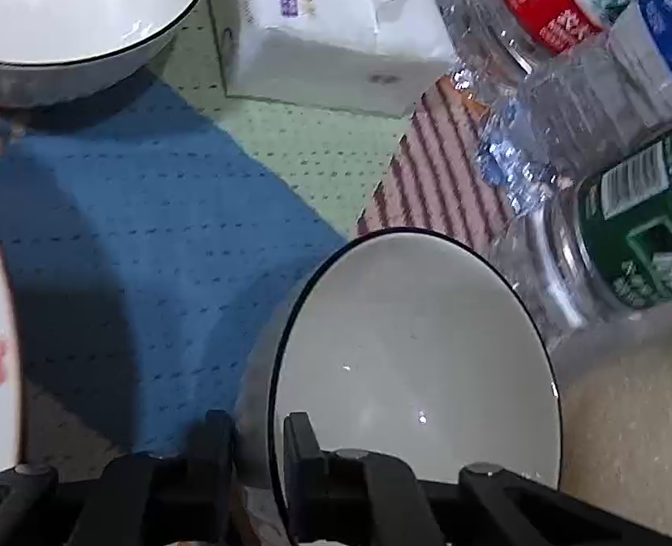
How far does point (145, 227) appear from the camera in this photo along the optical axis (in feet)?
0.670

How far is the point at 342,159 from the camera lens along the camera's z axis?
0.853ft

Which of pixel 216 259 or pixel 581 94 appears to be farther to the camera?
pixel 581 94

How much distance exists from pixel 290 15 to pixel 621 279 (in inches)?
6.32

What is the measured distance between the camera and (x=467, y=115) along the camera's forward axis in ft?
1.042

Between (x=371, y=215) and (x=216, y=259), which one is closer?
(x=216, y=259)

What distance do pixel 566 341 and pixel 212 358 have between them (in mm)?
164

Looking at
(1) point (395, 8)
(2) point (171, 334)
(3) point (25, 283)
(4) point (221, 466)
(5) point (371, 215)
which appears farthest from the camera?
(5) point (371, 215)

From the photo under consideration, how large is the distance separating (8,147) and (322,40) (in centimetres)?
12.1

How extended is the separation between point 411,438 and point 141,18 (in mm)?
173

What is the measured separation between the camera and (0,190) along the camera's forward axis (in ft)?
0.591

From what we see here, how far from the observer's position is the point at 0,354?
0.411 feet

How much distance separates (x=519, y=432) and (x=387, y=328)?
0.058 metres

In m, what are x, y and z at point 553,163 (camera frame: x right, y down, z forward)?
(0.098, -0.049, 0.258)

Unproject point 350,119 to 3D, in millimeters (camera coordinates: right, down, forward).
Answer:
(7, -70, 270)

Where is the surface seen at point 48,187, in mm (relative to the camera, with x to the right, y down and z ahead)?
(-98, -30, 190)

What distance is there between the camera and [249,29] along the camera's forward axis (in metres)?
0.207

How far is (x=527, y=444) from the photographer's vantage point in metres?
0.192

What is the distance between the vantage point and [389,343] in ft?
0.652

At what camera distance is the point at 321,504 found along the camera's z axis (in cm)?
10.1

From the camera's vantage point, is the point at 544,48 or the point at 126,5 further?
the point at 544,48

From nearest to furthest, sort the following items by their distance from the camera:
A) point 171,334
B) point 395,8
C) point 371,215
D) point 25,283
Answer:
point 25,283, point 171,334, point 395,8, point 371,215

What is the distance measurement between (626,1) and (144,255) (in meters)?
0.234
